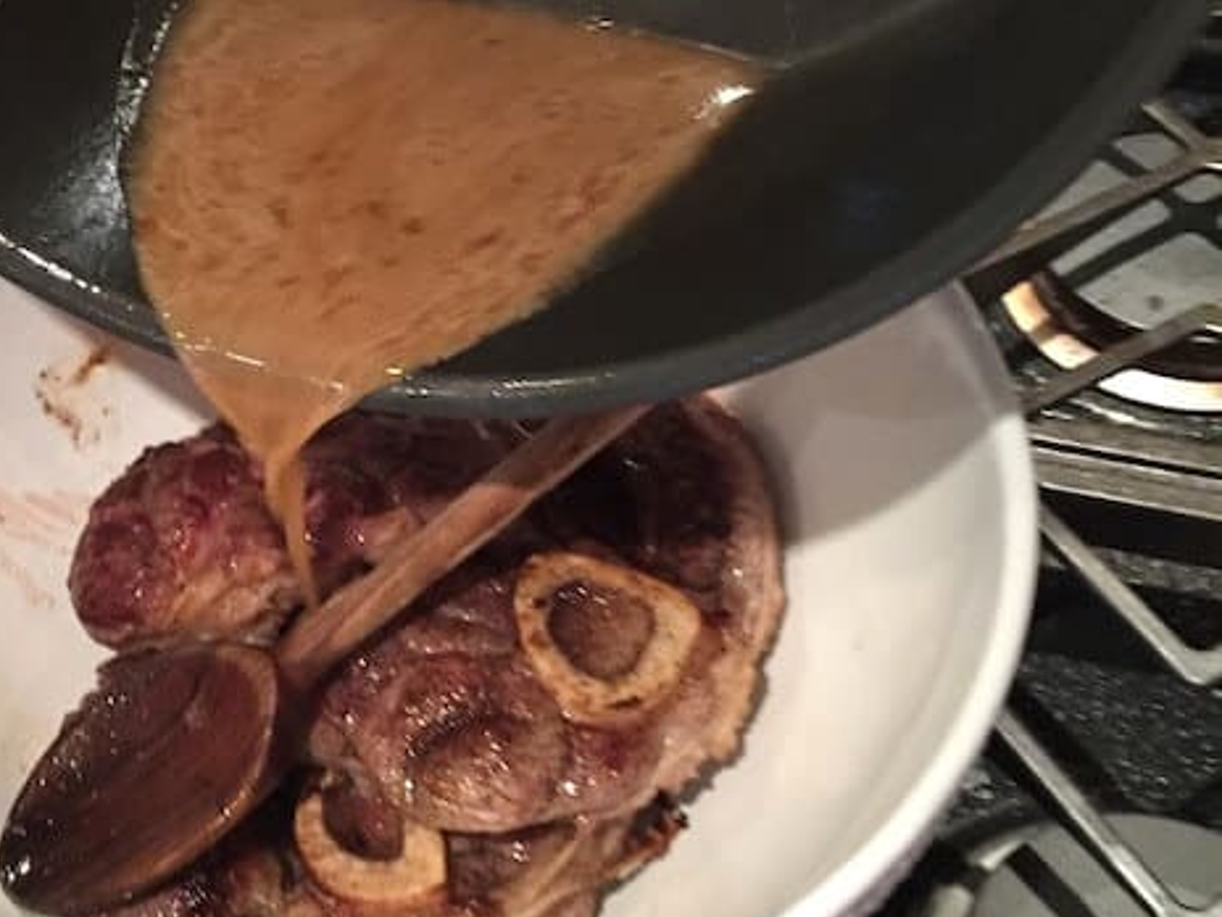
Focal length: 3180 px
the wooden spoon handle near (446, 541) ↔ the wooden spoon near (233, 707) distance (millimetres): 60
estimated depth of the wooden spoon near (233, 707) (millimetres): 681
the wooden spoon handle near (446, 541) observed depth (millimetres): 665
